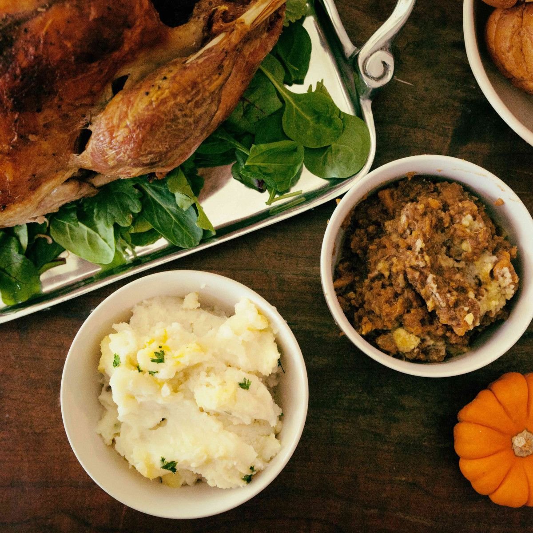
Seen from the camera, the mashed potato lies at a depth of 467 mm.
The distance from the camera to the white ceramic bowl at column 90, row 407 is 495 mm.
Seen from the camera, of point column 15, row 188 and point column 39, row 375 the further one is point column 39, row 375.
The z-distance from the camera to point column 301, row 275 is 560 mm.
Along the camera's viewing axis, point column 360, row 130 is 535 mm out.
